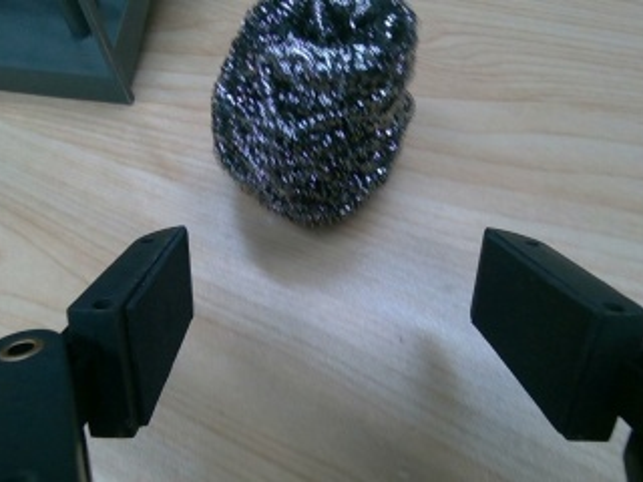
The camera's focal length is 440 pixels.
> The spot at (47, 440) or the spot at (402, 197), which one's closer?
the spot at (47, 440)
> Which one is closer up, the spot at (73, 157) or the spot at (11, 344)?
the spot at (11, 344)
> Depth check: is the spot at (451, 109) in front of the spot at (262, 143) from the camera's point of view? Return a boolean.
false
> Compute the depth of the spot at (211, 394) in camera coordinates.
~11.5 centimetres
